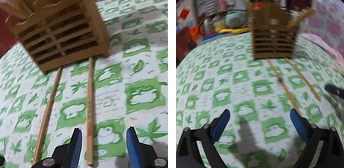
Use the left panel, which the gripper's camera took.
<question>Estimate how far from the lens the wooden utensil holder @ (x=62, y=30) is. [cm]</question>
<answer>About 24.0 centimetres.</answer>
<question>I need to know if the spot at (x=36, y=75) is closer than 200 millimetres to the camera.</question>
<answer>No.</answer>
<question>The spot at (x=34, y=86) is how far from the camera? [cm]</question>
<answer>About 30.6 centimetres.</answer>
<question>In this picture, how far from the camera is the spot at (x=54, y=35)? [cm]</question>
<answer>About 25.1 centimetres.</answer>
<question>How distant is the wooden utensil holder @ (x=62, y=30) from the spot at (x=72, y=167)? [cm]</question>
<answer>About 20.7 centimetres.</answer>
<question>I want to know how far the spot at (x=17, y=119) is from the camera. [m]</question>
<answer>About 0.255 metres.</answer>
